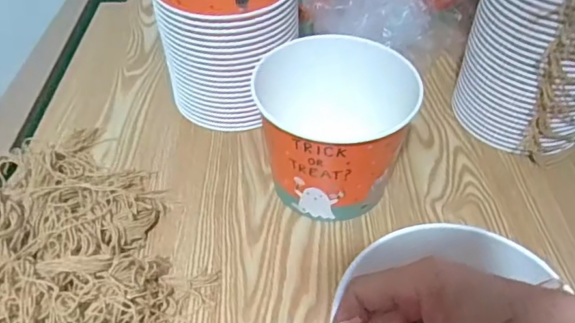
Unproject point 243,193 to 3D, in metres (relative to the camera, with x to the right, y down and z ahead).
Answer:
(-0.049, 0.036, 0.569)

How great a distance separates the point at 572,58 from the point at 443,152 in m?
0.174

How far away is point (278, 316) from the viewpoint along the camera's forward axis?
0.463 meters

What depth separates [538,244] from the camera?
517 millimetres

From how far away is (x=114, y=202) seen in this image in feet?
1.672

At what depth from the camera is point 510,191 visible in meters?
0.566

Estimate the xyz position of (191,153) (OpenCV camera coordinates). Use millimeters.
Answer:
(-115, -10, 614)

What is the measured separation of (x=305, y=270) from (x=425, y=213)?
0.494 ft

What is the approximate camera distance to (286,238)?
1.717 feet

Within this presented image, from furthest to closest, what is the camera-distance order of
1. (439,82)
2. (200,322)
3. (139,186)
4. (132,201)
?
(439,82) > (139,186) > (132,201) > (200,322)

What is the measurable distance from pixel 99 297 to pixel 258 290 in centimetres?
14.1

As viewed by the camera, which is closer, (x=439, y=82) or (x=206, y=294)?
(x=206, y=294)

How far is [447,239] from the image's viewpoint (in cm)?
35.5

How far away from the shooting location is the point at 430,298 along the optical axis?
0.251 meters

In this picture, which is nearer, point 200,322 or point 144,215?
point 200,322

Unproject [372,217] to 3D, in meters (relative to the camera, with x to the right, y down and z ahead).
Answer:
(0.093, 0.061, 0.543)

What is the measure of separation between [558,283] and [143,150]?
467 mm

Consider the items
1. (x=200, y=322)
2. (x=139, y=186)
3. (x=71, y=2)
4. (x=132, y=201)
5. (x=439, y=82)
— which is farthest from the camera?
(x=71, y=2)

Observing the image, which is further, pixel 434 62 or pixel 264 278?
pixel 434 62

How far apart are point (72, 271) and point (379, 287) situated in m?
0.286

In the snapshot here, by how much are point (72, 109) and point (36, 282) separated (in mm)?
300

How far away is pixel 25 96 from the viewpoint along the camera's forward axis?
0.702 metres

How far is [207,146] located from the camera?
621mm
